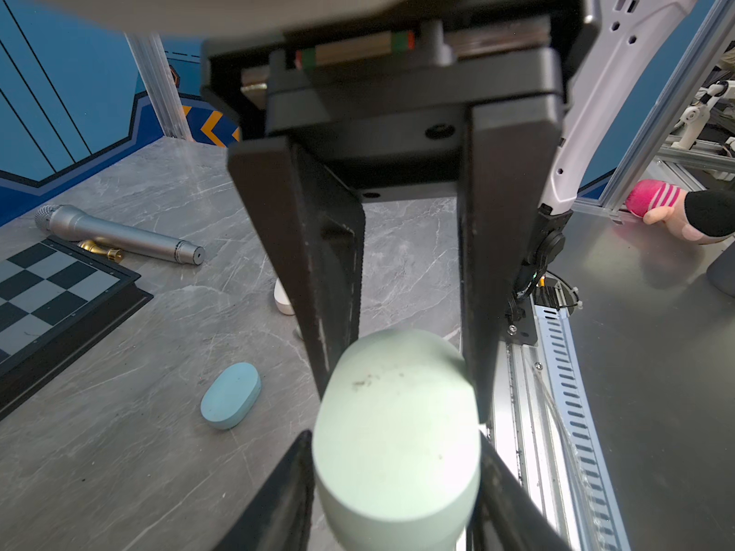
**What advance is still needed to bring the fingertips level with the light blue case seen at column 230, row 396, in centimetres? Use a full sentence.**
Looking down the gripper's axis, the fingertips are behind the light blue case by 15.8 centimetres.

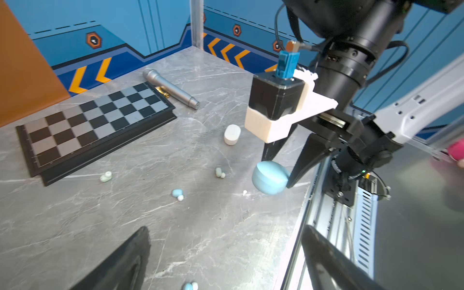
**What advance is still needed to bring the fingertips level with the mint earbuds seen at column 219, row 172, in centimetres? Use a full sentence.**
Looking down the gripper's axis, the fingertips are behind the mint earbuds seen at column 219, row 172 by 25.3 centimetres.

